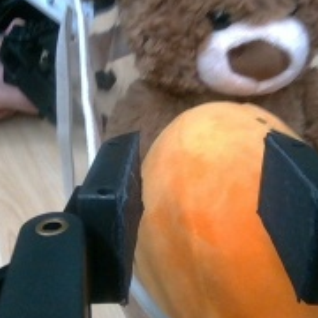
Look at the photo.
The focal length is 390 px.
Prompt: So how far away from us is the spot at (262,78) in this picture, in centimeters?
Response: 20.2

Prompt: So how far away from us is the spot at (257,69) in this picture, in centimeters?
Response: 19.8

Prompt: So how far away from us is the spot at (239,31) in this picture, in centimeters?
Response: 19.4

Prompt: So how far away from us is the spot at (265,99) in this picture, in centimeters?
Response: 24.7

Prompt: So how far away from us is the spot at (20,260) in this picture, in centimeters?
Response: 6.1

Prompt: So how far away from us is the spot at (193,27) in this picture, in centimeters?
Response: 20.1

